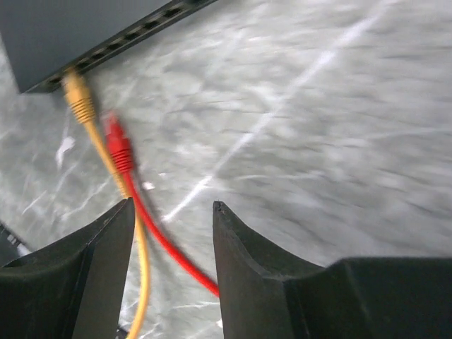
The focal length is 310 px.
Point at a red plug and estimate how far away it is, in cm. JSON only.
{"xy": [119, 143], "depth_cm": 20.4}
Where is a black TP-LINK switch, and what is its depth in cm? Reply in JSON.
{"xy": [62, 34], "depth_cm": 18.5}
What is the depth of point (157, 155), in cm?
20.1
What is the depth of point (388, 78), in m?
0.132
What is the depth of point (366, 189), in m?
0.146
